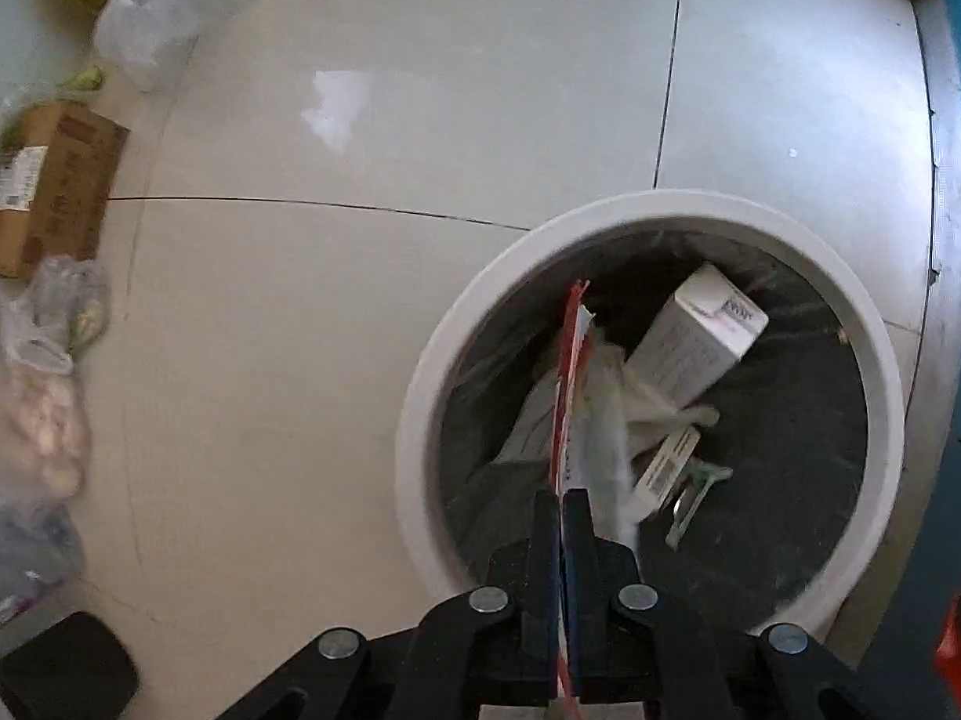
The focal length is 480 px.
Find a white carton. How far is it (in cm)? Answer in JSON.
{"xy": [701, 339], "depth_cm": 24.5}
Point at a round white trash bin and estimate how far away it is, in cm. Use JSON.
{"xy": [473, 308], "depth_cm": 20.1}
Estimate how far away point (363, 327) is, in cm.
42.9
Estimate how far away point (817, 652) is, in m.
0.062
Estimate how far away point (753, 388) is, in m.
0.295
